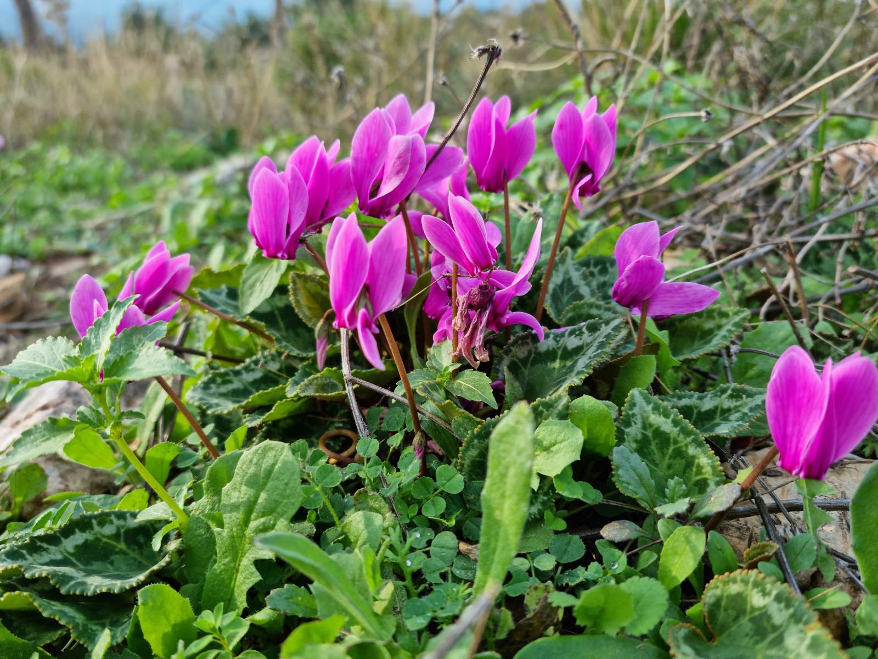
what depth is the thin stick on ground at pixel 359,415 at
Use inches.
Around 10.3 inches.
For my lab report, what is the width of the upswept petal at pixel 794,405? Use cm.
Around 1.3 centimeters.
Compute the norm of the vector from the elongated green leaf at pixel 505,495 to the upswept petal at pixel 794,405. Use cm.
Around 6.4 centimeters.
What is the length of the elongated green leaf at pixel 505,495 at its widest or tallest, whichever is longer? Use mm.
Around 40 millimeters.
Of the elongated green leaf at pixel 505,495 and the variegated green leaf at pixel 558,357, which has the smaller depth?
The elongated green leaf.
